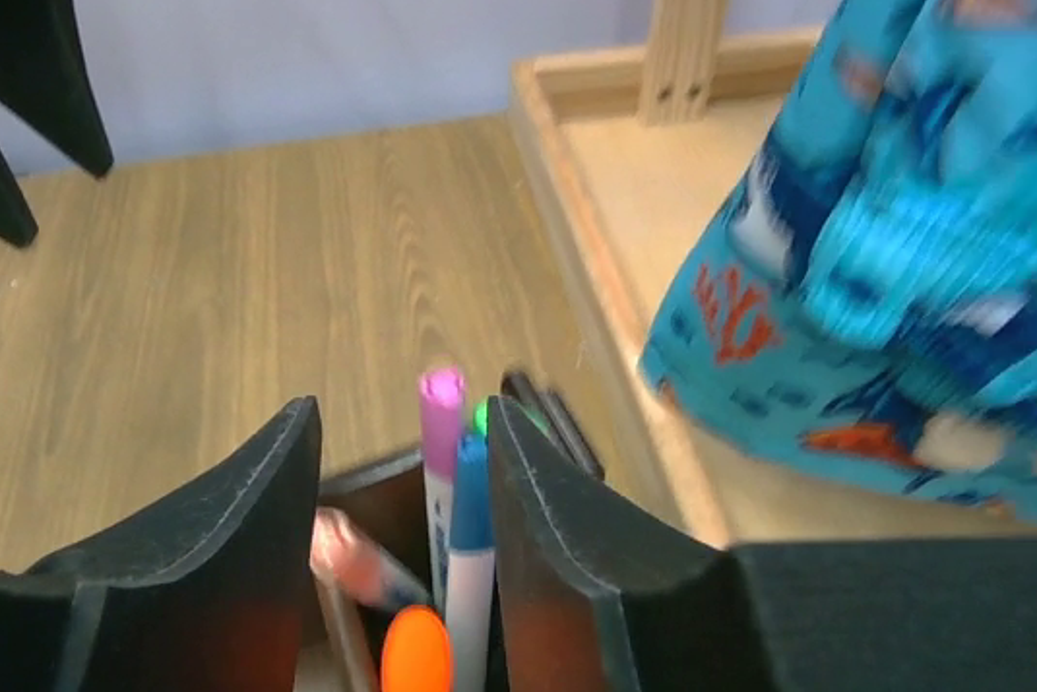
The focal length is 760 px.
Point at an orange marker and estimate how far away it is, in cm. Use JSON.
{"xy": [417, 669], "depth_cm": 16.4}
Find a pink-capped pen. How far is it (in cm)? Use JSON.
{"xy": [444, 398], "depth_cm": 19.7}
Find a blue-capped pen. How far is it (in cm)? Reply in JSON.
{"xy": [470, 495], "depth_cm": 19.0}
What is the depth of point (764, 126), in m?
0.558
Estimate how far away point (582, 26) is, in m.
0.617
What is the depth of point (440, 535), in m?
0.218
